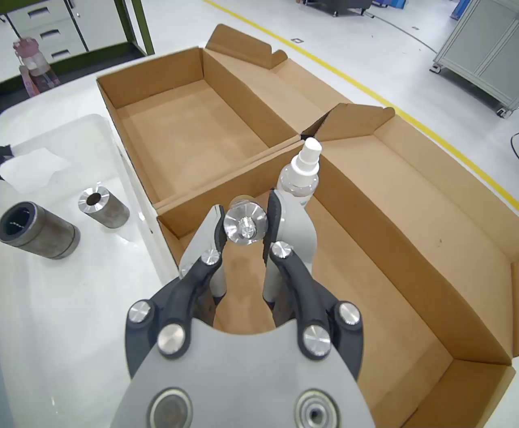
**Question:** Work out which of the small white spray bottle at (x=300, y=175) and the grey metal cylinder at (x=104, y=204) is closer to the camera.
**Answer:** The small white spray bottle is closer to the camera.

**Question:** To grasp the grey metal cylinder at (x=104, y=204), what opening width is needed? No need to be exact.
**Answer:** Something like 4 cm.

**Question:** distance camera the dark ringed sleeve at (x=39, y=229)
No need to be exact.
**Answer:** I'd say 20 cm.

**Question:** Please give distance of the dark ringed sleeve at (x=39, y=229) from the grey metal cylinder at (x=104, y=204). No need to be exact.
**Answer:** Approximately 7 cm.

